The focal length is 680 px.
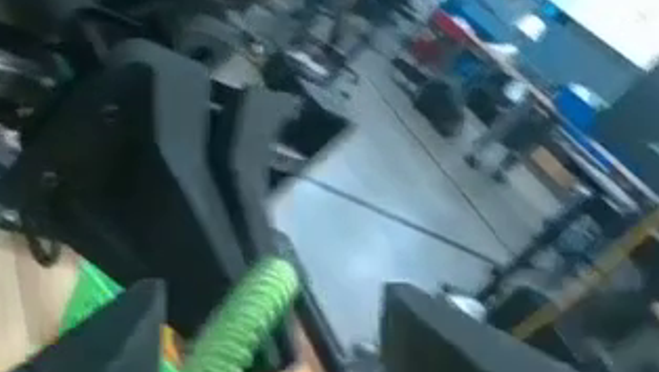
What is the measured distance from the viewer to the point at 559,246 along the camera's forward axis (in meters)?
3.646

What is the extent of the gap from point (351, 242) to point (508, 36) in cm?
267.0

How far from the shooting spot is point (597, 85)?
5.131 m

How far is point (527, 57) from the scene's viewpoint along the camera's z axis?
17.611 feet

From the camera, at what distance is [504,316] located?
259.0 cm

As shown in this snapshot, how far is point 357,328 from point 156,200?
9.054ft

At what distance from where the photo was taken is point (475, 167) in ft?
17.828

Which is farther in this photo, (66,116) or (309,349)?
(309,349)

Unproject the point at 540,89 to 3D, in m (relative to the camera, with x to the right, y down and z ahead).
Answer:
(1.516, -0.709, 5.312)

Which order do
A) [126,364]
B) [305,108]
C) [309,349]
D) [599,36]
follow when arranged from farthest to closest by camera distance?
[599,36] > [309,349] > [305,108] > [126,364]

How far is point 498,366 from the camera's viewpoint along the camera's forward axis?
78 millimetres

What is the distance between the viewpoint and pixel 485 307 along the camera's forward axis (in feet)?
10.816

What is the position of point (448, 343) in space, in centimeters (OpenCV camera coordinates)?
(1.4, 1.9, 8.5)

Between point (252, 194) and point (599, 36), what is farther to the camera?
point (599, 36)

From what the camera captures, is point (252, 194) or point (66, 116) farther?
point (252, 194)

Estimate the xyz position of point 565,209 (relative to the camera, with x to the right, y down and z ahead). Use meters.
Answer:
(1.140, 0.115, 3.579)

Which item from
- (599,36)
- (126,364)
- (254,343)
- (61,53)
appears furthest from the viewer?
(599,36)

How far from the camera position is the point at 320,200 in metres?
3.654

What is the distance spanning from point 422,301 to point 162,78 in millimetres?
86

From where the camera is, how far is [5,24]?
0.497ft

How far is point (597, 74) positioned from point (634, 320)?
265.9 centimetres

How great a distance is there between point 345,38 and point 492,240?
5.777ft
